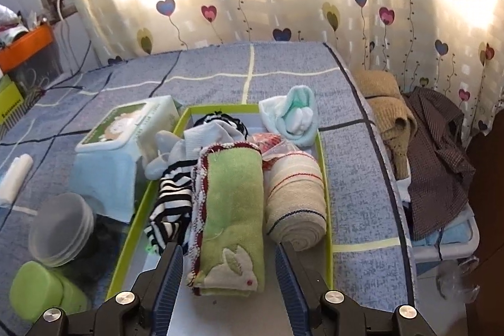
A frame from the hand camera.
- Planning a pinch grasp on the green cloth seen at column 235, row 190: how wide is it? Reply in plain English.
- Somewhere near 40mm.
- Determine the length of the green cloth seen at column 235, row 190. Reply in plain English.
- Roughly 108mm at its longest.
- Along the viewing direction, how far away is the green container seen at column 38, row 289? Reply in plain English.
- Close to 140mm.
